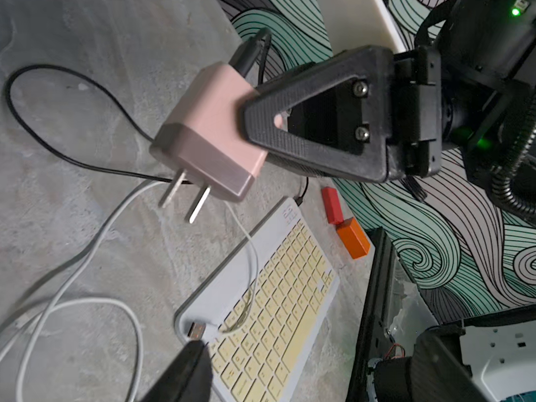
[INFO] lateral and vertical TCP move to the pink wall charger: left by 0.042 m / up by 0.034 m
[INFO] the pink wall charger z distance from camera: 0.139 m
